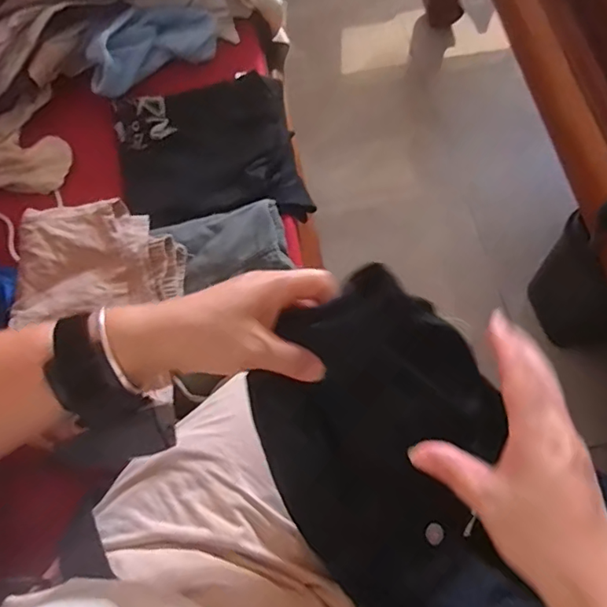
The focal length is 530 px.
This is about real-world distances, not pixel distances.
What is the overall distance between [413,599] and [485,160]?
3.280 ft

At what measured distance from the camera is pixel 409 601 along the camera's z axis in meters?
0.417

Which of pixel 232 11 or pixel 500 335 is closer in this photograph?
pixel 500 335

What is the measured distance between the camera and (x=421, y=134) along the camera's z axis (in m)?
1.268

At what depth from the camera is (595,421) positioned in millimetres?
1065

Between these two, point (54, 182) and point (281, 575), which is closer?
point (281, 575)

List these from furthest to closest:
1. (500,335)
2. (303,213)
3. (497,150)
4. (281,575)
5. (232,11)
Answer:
(497,150)
(232,11)
(303,213)
(281,575)
(500,335)

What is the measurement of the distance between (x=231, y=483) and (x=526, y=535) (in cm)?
23.4

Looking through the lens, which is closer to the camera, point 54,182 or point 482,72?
point 54,182

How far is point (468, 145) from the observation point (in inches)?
47.25

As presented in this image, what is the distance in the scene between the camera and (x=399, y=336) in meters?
0.390

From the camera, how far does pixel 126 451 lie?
0.349 meters

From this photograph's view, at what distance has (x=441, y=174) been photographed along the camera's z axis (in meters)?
1.243

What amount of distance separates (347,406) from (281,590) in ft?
0.472

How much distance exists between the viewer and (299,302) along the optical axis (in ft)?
1.176

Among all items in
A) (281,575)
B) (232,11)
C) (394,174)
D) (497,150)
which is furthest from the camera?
(394,174)

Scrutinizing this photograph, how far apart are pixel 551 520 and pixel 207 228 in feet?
1.573

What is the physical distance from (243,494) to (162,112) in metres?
0.524

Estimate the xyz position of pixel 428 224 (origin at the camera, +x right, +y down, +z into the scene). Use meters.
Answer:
(0.305, -0.192, 1.261)

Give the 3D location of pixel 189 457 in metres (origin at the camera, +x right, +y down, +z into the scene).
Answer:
(-0.093, 0.126, 0.454)

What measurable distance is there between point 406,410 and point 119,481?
10.14 inches

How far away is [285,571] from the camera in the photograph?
1.344ft

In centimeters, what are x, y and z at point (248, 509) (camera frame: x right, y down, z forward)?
(-4.0, 15.8, 42.1)
